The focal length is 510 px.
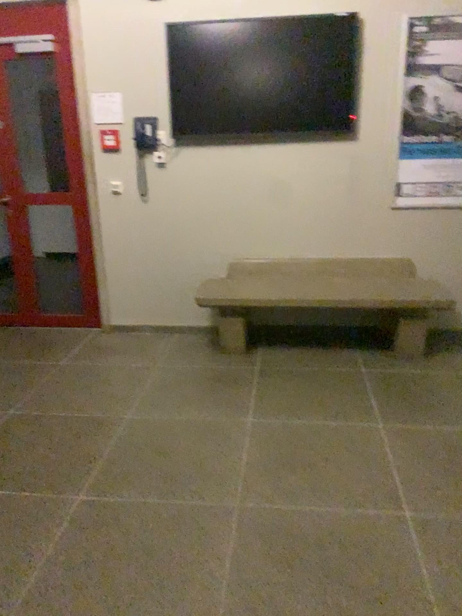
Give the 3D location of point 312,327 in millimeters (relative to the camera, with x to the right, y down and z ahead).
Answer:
(618, 194, 3807)

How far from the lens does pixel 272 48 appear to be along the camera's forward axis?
132 inches

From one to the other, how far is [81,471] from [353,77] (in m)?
2.91

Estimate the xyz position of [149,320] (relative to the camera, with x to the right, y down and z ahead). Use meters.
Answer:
(-0.65, 0.15, 4.12)

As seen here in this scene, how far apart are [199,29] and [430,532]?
319 cm

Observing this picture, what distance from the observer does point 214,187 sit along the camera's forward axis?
12.3 feet

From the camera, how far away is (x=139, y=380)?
3260 millimetres

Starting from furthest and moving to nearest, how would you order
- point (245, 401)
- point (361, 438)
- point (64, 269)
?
point (64, 269)
point (245, 401)
point (361, 438)

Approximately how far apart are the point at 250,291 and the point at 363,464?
1.49 m

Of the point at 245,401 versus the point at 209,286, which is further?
the point at 209,286

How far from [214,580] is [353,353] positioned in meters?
2.12

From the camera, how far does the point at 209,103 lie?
11.5 ft

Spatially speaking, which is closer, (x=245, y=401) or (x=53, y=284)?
(x=245, y=401)

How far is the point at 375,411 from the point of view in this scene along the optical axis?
2.81 metres

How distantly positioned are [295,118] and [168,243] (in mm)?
1297

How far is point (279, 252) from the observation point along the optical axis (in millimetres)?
3824

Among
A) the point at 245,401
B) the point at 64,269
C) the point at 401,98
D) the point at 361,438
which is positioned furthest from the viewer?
the point at 64,269

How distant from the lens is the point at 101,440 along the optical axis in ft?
8.58

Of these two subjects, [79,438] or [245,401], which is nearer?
[79,438]

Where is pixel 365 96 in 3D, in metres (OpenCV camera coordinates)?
(0.91, -1.38, 3.44)

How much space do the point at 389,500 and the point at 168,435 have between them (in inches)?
44.1

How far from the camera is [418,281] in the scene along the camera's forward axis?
3.59 metres

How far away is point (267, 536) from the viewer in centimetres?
194
